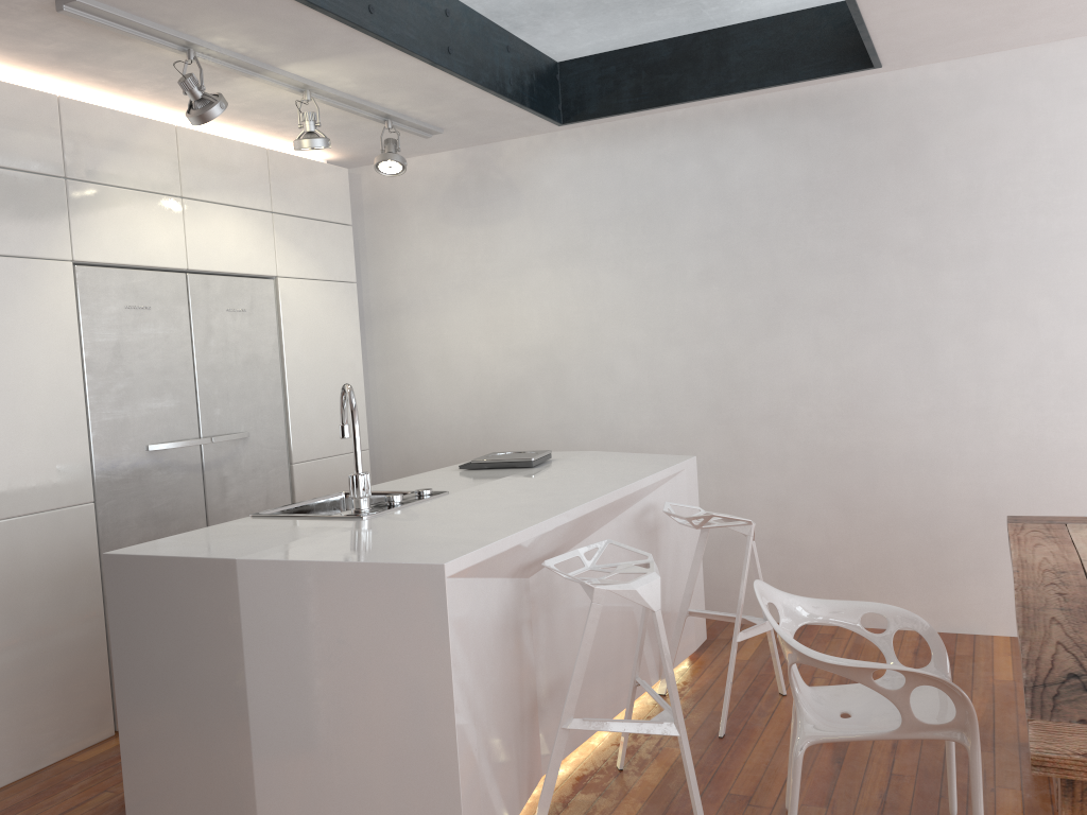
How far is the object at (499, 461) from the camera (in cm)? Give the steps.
Edges: (460, 464), (547, 461)
Actual size ≈ 36.7 cm
Size in the image = √((547 − 460)² + (464 − 461)²) = 87 px
Focal length ≈ 940 px
Distance = focal length × actual size ÷ size in the image = 940 × 36.7 ÷ 87 = 396.5 cm
